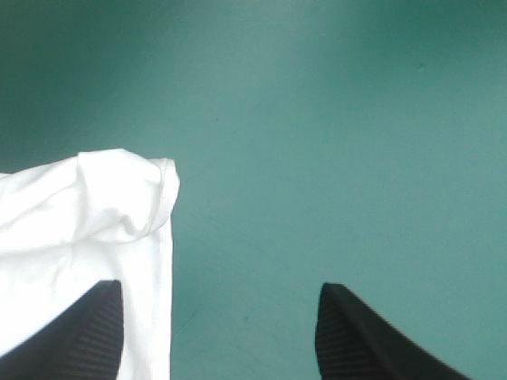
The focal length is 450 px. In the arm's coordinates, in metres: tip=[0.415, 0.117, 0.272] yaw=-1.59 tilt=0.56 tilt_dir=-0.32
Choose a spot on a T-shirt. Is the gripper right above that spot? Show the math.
T-shirt: at (37, 239)
Where the gripper would land: (166, 287)
Error right in the picture: about -0.084 m
Error up in the picture: about 0.029 m
Picture right, in the arm's axes = (cos(yaw), sin(yaw)) = (cos(-1.59), sin(-1.59)) = (-0.019, -1.000)
Picture up, in the arm's axes = (-sin(yaw), cos(yaw)) = (1.000, -0.019)
Move = error right * picture right + error up * picture up = -0.084 * (-0.019, -1.000) + 0.029 * (1.000, -0.019) = (0.031, 0.083) m
Target = tip + move = (0.415, 0.117) + (0.031, 0.083) = (0.446, 0.200) m
Distance to move = sqrt(0.031^2 + 0.083^2) = 0.089 m
Lined up (within 0.02 m)? 0.089 >= 0.02, so no
